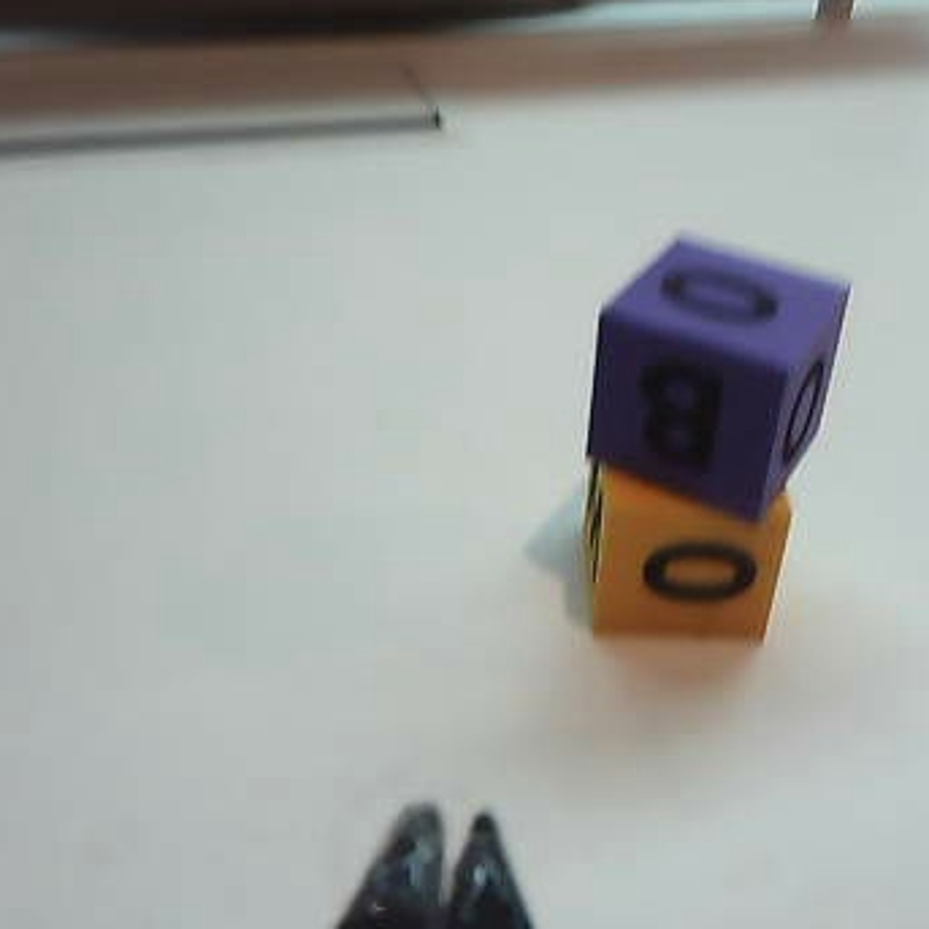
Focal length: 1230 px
Q1. How far must I push the gripper forward so the fingertips line up with the yellow block at column 678, row 567?
A1. 20.4 cm

Q2. What's the camera's distance to the purple block at column 721, row 339?
A2. 30.3 cm

Q3. Compute the lateral displacement of the purple block at column 721, row 339 from the center of the fingertips.
A3. right: 4.4 cm

